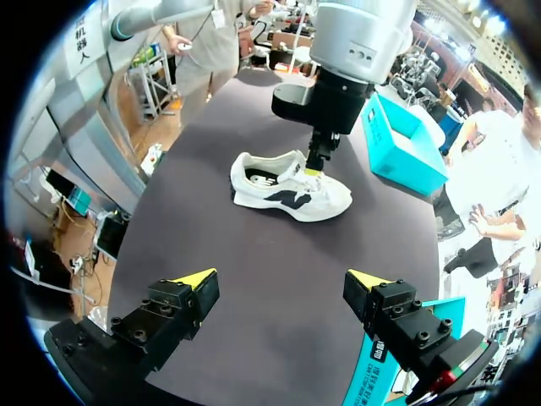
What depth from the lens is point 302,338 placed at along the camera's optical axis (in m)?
0.30

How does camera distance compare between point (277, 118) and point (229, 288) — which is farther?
point (277, 118)

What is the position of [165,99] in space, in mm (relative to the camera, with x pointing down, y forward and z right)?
(-1309, 1500, -1411)

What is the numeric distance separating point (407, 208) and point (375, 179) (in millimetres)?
156

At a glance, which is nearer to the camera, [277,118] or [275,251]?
[275,251]

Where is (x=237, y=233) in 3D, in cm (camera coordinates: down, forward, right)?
(5.7, 38.3, -9.8)

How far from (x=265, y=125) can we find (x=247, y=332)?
585 millimetres

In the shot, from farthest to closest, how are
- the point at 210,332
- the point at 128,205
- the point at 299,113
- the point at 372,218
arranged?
the point at 128,205 > the point at 372,218 > the point at 210,332 > the point at 299,113

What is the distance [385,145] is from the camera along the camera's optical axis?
0.46m

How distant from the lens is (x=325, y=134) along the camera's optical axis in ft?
0.72

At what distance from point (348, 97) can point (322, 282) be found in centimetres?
35.5

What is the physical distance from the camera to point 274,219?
1.351 feet

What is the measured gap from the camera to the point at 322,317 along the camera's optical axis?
331 millimetres

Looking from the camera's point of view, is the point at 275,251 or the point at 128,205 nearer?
the point at 275,251

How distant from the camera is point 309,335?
0.31 m

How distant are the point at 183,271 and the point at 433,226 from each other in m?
0.81

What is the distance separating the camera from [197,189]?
41.1cm

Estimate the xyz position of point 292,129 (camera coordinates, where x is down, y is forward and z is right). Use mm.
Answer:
(-261, 554, 32)

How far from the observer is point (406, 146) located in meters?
0.65

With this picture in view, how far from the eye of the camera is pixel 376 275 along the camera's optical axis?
38.9 centimetres

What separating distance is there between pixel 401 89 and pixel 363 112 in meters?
4.41

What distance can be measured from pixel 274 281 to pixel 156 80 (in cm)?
238.8

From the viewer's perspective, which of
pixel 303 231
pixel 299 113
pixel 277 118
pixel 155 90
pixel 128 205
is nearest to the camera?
pixel 299 113
